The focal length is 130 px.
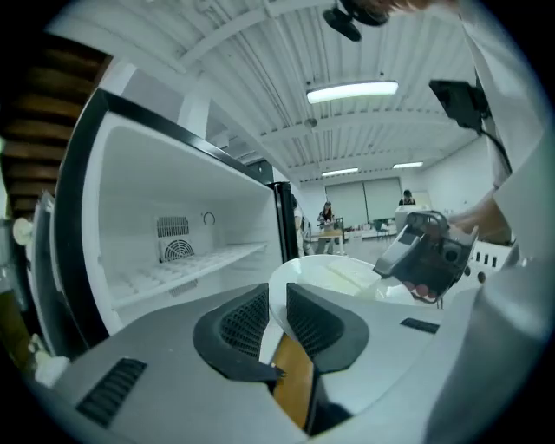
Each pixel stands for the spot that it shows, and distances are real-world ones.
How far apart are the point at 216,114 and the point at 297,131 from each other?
187.5cm

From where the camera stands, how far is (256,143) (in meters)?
2.953

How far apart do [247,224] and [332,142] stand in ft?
14.549

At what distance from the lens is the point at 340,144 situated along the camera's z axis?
12.161 ft

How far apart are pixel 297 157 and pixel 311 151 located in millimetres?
641

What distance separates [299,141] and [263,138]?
1.183m

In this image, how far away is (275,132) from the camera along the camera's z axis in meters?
2.957

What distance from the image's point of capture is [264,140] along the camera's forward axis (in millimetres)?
3090

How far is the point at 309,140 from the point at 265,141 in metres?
1.383

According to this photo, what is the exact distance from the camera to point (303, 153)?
4.331 meters

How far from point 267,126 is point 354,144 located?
116.36 inches

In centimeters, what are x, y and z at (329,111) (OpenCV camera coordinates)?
(113.3, -246.2, 230.7)

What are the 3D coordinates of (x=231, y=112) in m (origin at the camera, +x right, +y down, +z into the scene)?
(-0.852, -2.000, 1.911)

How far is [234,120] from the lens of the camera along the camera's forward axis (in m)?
2.026

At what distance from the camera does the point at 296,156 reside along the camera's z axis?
4.572m

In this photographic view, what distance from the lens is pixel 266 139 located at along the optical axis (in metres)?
3.070

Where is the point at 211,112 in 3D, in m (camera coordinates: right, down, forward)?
(-1.157, -1.878, 1.712)

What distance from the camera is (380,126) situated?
2.561 meters
